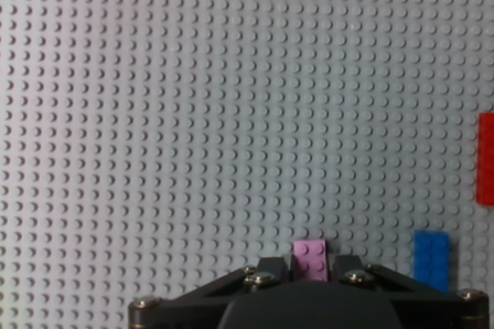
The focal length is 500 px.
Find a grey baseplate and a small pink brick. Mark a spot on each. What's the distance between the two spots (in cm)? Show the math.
Grey baseplate: at (214, 120), depth: about 26.1 cm
Small pink brick: at (310, 250), depth: about 25.0 cm
Offset across the image: about 8.2 cm
Depth offset = 26.1 - 25.0 = 1.1 cm
Straight-line distance = sqrt(offset across the image^2 + depth offset^2) = sqrt(8.2^2 + 1.1^2) = 8.3 cm
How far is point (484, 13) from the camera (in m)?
0.264
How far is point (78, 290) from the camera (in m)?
0.260
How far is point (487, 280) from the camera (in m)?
0.261
